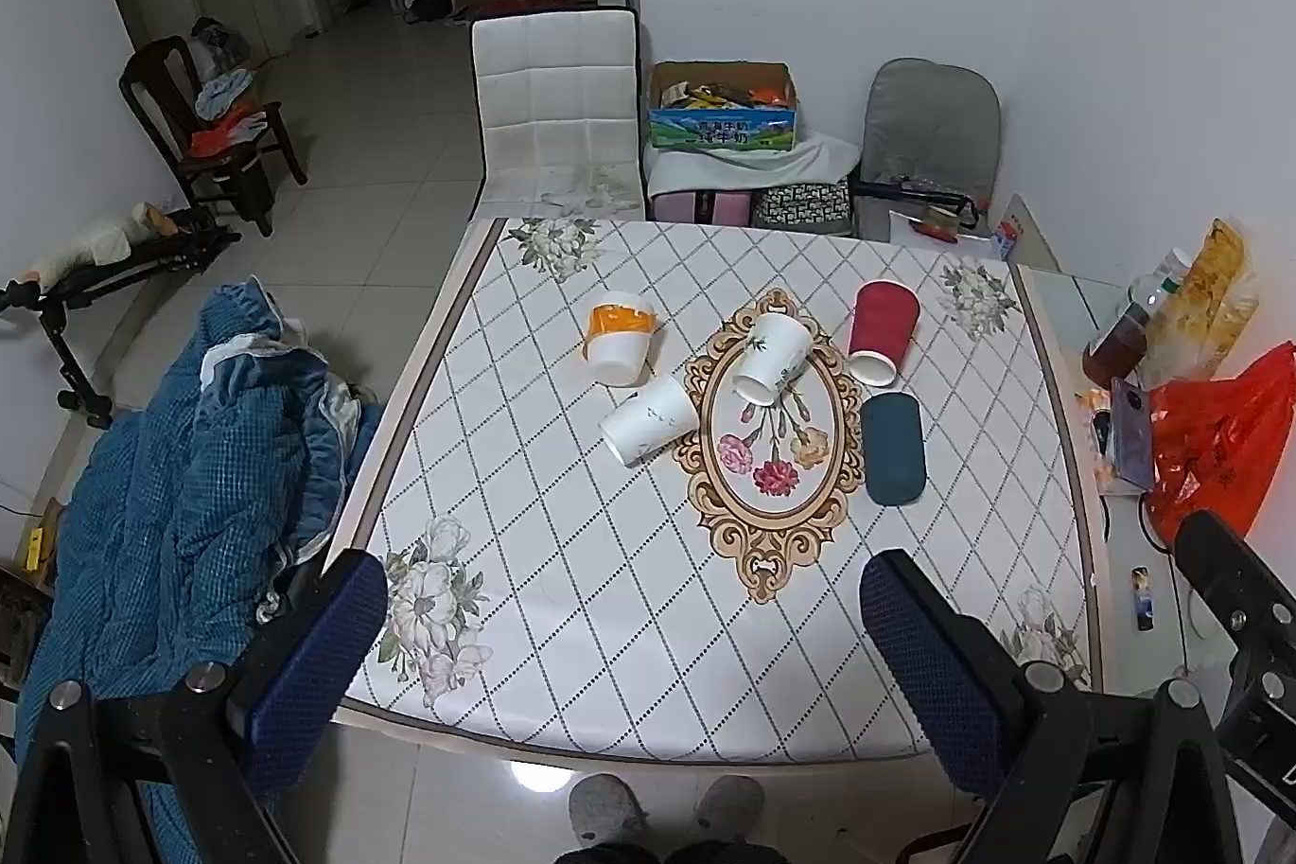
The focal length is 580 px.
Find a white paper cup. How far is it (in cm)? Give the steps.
Position in the image: (655, 416)
Endpoints: (606, 442), (688, 395)
Span in the image = √((688 - 606)² + (442 - 395)²) = 95 px
Actual span ≈ 9.6 cm
Depth = focal length × actual span / span in the image = 580 × 9.6 / 95 = 58.6 cm
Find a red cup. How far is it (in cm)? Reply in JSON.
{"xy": [886, 314], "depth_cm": 64.8}
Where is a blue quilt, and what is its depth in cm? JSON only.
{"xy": [208, 489], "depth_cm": 84.9}
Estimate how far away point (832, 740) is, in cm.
44.0
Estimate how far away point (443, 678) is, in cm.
48.9
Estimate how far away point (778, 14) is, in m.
1.182
